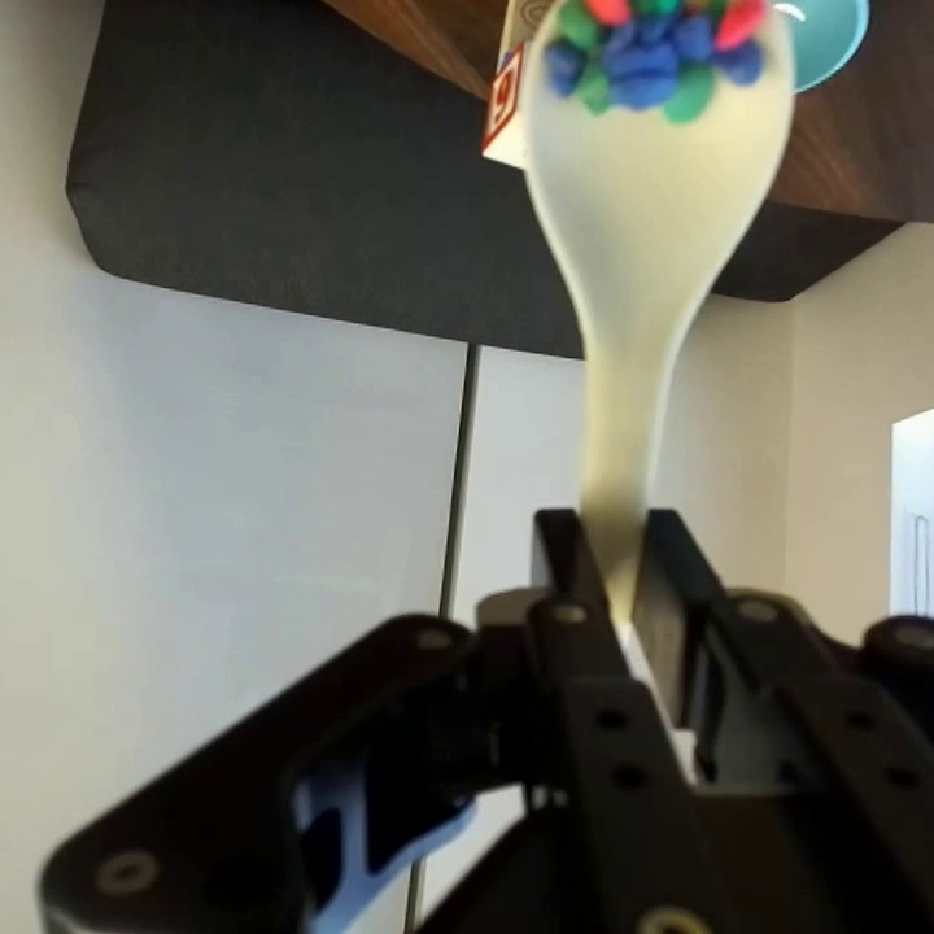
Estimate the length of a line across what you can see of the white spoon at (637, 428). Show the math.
Actual size ≈ 8.7 cm
Endpoints: (627, 624), (655, 107)
Size in the image = sqrt((655 - 627)^2 + (624 - 107)^2) = 518 px
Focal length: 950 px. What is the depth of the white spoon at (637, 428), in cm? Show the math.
Distance from the camera = focal length * actual size / size in the image = 950 * 8.7 / 518 = 16.0 cm
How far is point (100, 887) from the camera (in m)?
0.080
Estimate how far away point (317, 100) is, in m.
1.341
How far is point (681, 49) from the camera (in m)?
0.145
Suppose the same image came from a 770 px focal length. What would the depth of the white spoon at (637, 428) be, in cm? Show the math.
Distance from the camera = focal length * actual size / size in the image = 770 * 8.7 / 518 = 12.9 cm
